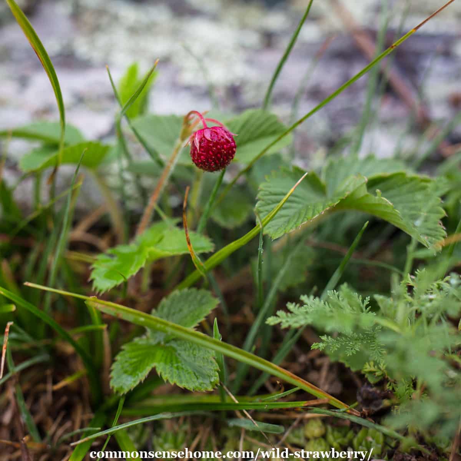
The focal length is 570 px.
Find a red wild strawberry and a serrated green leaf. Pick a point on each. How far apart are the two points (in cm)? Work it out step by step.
Red wild strawberry: at (211, 145), depth ≈ 14.3 cm
Serrated green leaf: at (357, 196), depth ≈ 14.5 cm
Gap in the image plane ≈ 3.9 cm
Depth gap = 14.5 - 14.3 = 0.2 cm
Distance = √(gap in the image plane² + depth gap²) = √(3.9² + 0.2²) = 3.9 cm
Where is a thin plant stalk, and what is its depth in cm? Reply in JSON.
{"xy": [199, 339], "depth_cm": 12.8}
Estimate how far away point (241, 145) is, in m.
0.17
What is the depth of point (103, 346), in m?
0.16
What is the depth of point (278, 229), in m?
0.14
